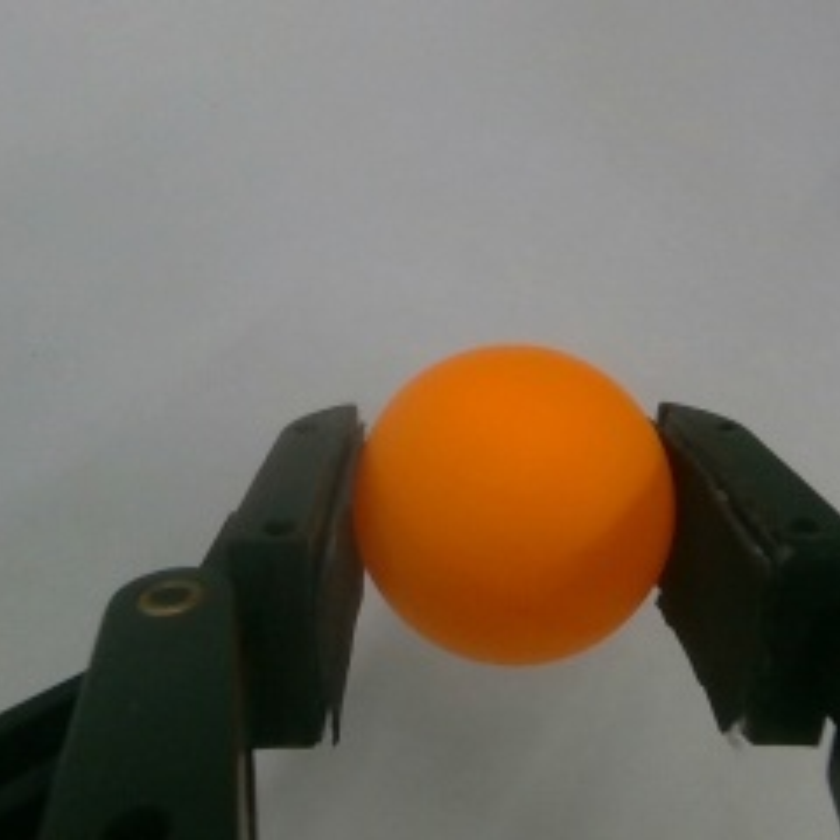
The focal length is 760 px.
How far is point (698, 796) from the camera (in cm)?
15.4
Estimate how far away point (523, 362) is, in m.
0.08
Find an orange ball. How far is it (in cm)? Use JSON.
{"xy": [512, 502], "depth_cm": 7.4}
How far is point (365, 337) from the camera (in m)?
0.18
